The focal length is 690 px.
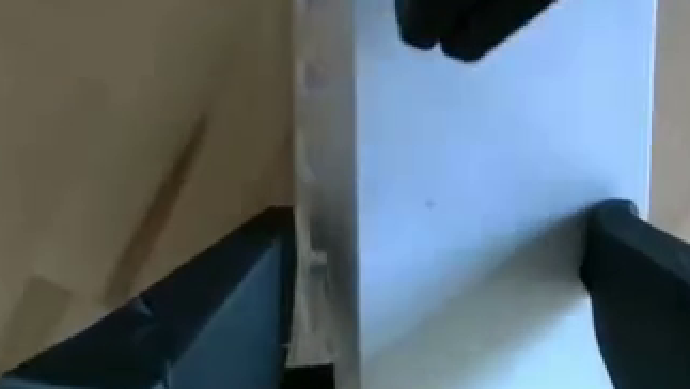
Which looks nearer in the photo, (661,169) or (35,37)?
(35,37)

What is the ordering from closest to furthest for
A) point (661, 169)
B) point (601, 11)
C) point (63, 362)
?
1. point (63, 362)
2. point (601, 11)
3. point (661, 169)

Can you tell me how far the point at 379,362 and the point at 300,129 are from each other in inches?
1.83

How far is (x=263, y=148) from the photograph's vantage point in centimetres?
14.6

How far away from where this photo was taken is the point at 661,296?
0.264 ft

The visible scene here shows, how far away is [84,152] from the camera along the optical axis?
14.2 centimetres

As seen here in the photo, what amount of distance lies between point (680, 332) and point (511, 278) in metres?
0.028

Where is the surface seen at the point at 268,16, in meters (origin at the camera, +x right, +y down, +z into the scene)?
(-0.016, -0.037, 0.140)

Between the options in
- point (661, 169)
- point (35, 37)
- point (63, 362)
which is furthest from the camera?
point (661, 169)

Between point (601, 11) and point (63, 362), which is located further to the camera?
point (601, 11)

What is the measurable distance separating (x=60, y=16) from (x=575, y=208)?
10.3cm

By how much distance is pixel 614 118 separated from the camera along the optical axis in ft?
0.328

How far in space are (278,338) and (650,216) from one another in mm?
105

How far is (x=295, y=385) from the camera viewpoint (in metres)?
0.109

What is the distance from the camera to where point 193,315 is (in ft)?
0.229

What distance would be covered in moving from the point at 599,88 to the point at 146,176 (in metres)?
0.091

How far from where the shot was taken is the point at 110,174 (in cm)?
14.4

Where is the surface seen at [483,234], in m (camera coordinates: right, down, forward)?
(0.020, 0.006, 0.100)

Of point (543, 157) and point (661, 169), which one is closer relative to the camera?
point (543, 157)

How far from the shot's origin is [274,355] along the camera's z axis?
0.305 feet

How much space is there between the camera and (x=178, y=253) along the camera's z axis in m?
0.149

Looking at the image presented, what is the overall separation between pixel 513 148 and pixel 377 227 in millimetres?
23

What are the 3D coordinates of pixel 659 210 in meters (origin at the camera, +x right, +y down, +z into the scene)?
(0.074, 0.004, 0.160)
